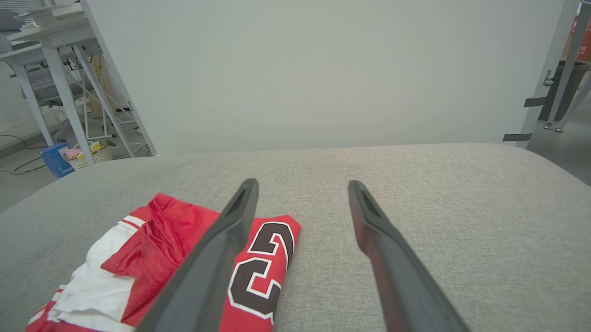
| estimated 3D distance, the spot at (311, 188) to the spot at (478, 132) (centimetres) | 55 |
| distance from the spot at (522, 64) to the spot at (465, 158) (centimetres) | 34 |
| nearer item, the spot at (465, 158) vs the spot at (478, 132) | spot at (465, 158) |
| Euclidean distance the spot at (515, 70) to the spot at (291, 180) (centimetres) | 59 |
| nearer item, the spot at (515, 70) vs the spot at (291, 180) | spot at (291, 180) |
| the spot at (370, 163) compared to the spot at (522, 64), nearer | spot at (370, 163) |
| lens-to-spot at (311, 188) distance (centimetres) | 34 |
